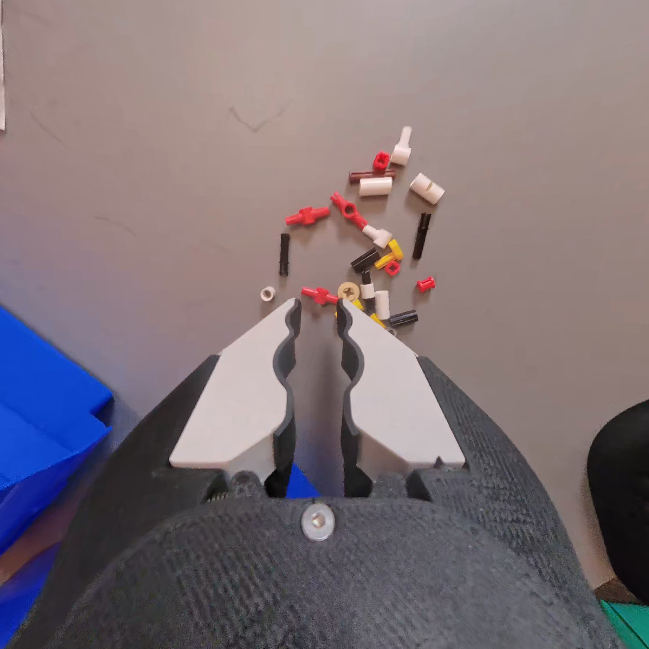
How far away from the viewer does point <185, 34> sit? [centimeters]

14.0 centimeters.

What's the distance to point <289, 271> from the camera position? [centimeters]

16.9 centimeters.

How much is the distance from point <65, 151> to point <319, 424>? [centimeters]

22.0 centimeters.

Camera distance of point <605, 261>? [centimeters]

15.9 centimeters.

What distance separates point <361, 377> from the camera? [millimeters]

87 millimeters.

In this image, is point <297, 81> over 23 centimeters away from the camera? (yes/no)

No.

